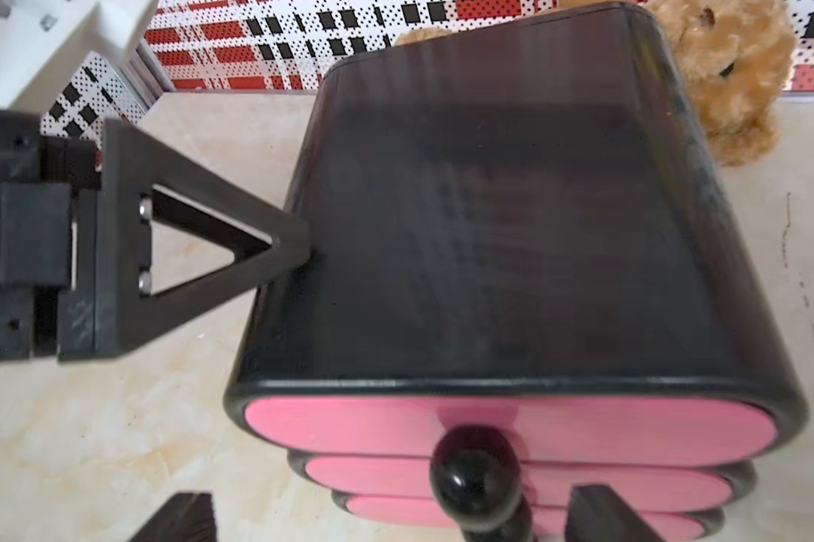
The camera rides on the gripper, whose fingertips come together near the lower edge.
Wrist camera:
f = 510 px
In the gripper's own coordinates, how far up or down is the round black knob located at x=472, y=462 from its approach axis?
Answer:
Down: 4.3 cm
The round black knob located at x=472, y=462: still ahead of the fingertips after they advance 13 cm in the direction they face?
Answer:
No
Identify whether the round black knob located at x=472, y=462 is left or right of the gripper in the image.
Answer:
right
